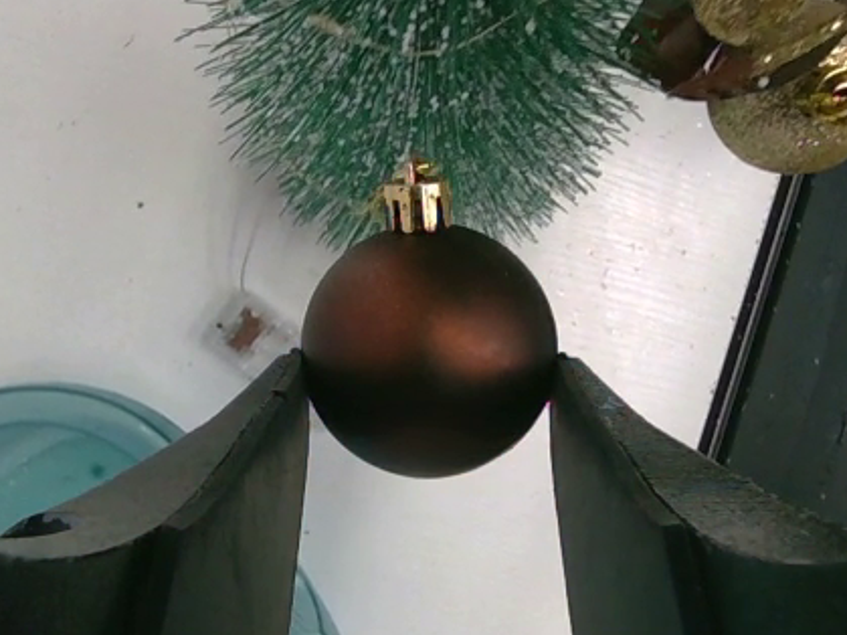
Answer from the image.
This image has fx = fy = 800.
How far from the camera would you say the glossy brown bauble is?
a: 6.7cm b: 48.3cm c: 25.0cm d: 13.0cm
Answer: d
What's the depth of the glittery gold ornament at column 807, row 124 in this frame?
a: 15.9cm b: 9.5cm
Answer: a
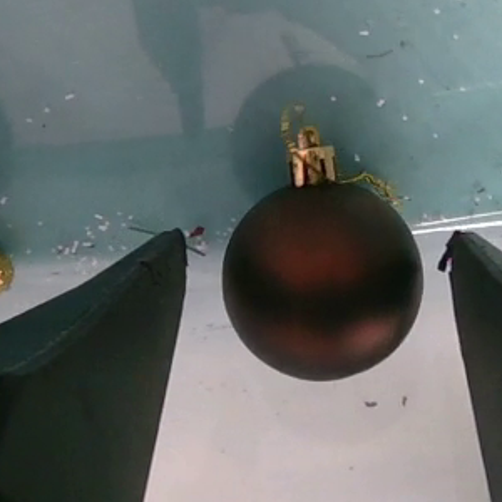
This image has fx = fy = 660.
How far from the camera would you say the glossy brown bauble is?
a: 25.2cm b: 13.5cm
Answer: b
